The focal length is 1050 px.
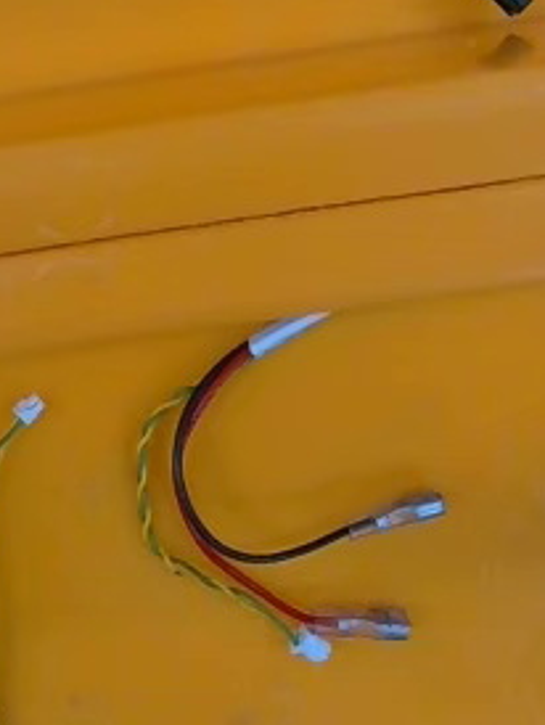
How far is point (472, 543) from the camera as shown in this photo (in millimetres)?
240

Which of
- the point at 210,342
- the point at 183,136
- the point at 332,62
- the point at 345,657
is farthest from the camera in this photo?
the point at 345,657

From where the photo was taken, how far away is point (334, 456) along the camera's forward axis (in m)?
0.23

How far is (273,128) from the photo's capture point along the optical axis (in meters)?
0.15

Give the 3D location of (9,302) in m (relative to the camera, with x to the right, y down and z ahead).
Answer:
(-0.039, -0.009, 0.151)

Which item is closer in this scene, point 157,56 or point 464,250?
point 464,250

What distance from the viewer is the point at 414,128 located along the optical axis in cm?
14.9

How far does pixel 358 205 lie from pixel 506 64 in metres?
0.03

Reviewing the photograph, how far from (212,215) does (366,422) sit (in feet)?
0.30

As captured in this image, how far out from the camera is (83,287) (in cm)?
15.1

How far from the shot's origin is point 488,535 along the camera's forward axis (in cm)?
23.9

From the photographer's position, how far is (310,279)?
6.06 inches

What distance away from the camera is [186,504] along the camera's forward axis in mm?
228

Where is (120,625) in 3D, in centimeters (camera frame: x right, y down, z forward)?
(-3.5, 6.1, 23.8)

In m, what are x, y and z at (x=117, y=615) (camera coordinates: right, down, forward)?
(-0.036, 0.058, 0.237)

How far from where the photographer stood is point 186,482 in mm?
229

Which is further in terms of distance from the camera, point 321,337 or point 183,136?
point 321,337

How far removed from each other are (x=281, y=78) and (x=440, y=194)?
0.04m

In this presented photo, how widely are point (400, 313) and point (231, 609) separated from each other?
0.255ft

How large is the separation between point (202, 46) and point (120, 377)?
6.9 centimetres

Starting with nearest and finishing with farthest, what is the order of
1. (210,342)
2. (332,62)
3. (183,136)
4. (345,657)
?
1. (183,136)
2. (332,62)
3. (210,342)
4. (345,657)

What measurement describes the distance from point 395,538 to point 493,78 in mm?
119

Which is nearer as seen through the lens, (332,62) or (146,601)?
(332,62)
